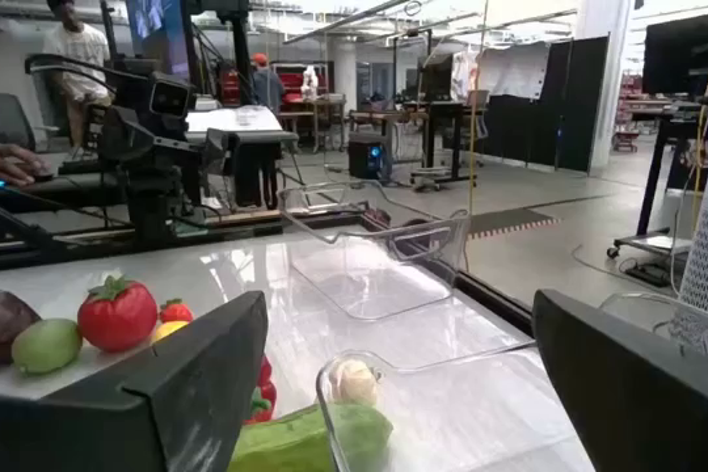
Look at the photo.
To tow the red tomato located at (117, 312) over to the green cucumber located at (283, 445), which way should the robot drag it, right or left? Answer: right
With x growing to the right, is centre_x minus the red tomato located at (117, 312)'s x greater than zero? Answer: yes
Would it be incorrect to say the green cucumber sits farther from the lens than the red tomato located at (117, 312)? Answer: yes
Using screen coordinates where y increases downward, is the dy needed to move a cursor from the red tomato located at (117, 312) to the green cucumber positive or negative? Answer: positive
